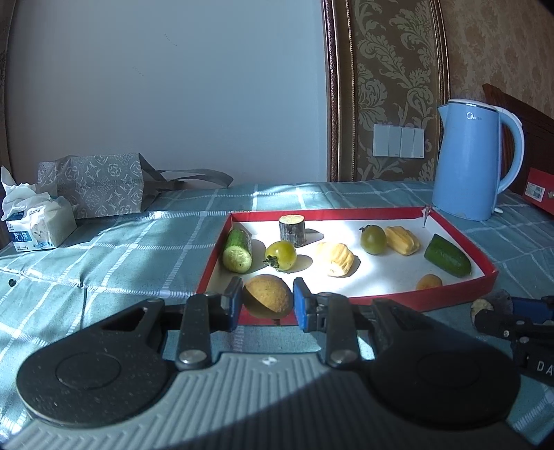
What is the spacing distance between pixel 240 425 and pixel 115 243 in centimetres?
40.5

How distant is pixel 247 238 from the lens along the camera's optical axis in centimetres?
31.5

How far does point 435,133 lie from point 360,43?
35.1 centimetres

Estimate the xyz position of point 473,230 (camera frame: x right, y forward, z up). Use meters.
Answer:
(0.370, 0.358, -0.020)

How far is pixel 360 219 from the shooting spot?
0.38m

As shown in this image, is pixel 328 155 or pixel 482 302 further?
pixel 328 155

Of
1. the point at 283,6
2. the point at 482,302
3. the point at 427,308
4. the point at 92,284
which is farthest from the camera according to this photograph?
the point at 283,6

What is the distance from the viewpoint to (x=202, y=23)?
0.56m

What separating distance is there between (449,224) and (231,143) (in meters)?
0.58

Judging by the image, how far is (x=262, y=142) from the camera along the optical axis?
0.70 meters

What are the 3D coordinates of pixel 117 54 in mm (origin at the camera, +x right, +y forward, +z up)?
(-476, 584, 518)

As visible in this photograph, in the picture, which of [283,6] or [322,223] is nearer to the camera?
[322,223]

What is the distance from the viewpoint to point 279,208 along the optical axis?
477 mm

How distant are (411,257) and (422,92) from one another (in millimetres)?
580

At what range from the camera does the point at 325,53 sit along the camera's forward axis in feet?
1.79

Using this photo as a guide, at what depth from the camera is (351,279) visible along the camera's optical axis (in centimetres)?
27.1

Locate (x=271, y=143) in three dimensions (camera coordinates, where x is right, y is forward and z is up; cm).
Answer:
(0.7, 69.5, 21.1)

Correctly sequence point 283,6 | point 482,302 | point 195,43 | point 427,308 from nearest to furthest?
point 482,302 < point 427,308 < point 283,6 < point 195,43

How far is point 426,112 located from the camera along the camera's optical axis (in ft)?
2.02

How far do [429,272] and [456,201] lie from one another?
0.25 meters

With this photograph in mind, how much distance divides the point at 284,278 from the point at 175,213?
0.27 m

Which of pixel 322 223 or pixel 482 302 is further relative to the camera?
pixel 322 223

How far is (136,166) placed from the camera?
0.44m
